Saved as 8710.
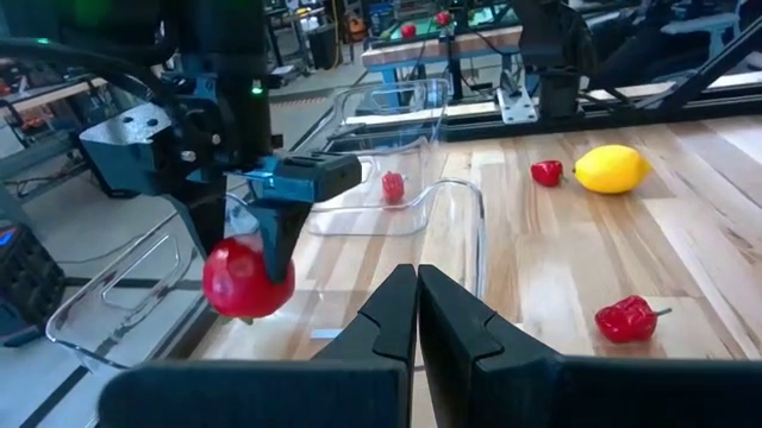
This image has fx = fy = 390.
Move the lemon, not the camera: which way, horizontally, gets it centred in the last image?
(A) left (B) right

A

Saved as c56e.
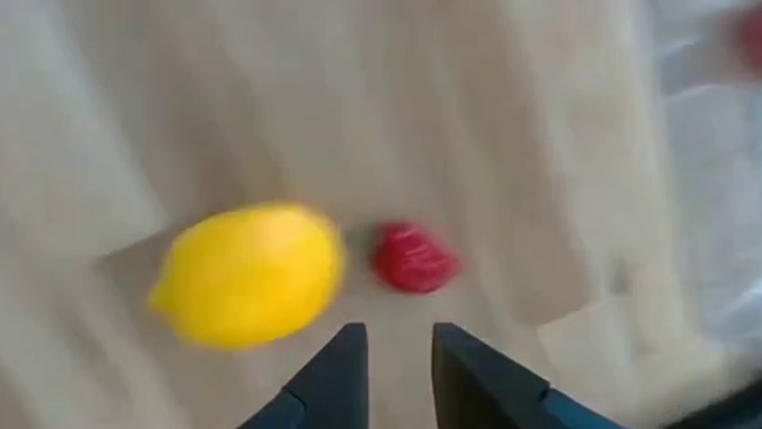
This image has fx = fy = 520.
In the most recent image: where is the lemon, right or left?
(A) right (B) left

B

